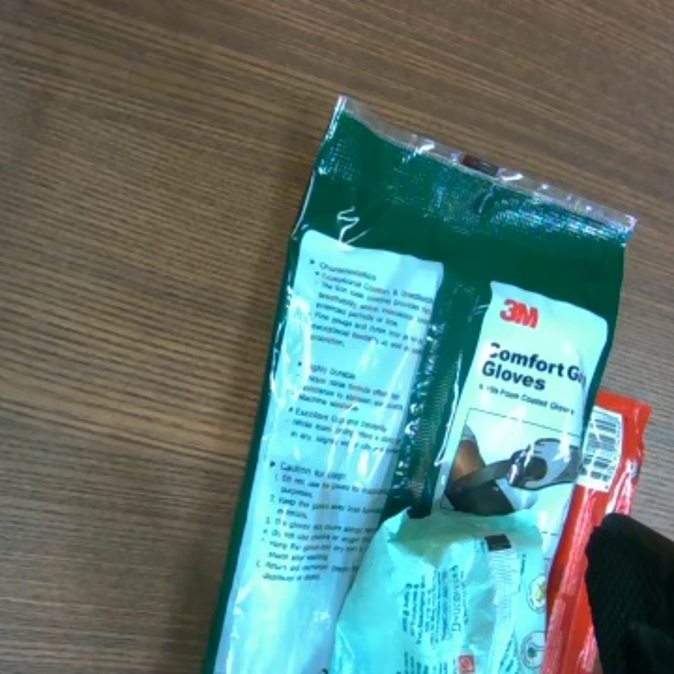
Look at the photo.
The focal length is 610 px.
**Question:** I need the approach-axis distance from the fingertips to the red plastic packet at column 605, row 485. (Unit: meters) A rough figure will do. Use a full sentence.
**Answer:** Along the gripper's pointing direction, the red plastic packet at column 605, row 485 lies ahead of the fingertips by 0.12 m.

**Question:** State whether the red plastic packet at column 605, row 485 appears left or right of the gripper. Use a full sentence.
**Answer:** Relative to my fingers, the red plastic packet at column 605, row 485 is on my right.

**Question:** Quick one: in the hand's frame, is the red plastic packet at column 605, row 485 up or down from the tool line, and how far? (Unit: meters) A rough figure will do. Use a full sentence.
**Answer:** The gripper's vertical error to the red plastic packet at column 605, row 485, expressed in its own frame, is 0.08 m down.

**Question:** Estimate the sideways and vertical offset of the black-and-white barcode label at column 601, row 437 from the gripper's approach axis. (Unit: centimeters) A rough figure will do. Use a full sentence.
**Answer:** The sideways and vertical offset from the gripper's axis to the black-and-white barcode label at column 601, row 437 is 13 cm to the right and 7 cm down.

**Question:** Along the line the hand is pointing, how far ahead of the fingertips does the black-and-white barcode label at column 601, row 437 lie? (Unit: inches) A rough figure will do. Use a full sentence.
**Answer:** The axial distance from the jaws to the black-and-white barcode label at column 601, row 437 is 5 in.

